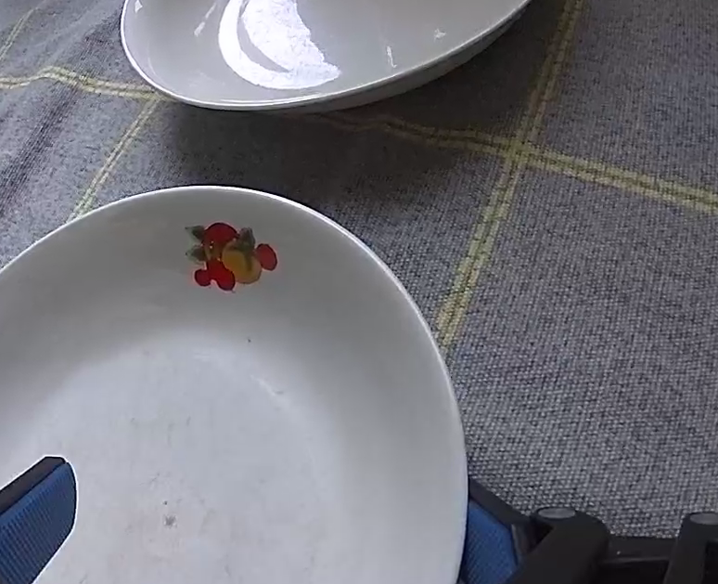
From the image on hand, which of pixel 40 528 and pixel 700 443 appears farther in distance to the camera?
pixel 700 443

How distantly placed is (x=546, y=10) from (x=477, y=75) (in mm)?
42

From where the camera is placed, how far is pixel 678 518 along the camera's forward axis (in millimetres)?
145

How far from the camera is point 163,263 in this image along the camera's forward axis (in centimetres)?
18.5

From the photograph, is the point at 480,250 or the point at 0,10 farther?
the point at 0,10

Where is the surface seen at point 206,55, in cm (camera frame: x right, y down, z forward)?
(-5.9, -9.5, 26.0)

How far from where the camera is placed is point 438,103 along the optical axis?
0.226 m

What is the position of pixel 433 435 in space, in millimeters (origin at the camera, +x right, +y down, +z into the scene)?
(15, 27, 131)

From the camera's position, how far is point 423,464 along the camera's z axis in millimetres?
133

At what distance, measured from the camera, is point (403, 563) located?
0.423ft

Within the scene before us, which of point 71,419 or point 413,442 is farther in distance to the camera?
point 71,419

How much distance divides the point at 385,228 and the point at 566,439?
0.083 m

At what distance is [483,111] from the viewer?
0.716 ft

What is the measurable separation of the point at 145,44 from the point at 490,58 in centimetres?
13.0

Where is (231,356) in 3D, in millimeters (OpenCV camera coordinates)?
(-35, 17, 185)

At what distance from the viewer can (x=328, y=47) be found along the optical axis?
0.250m

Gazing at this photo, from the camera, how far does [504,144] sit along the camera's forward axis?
0.210 metres

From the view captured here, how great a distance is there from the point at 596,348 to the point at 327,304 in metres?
0.071

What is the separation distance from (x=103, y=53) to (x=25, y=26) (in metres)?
0.095

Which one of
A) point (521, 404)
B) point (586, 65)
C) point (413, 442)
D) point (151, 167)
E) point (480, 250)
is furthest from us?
point (151, 167)

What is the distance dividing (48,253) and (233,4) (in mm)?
154

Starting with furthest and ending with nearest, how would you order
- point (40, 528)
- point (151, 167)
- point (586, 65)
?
1. point (151, 167)
2. point (586, 65)
3. point (40, 528)

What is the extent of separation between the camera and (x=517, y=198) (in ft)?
0.658
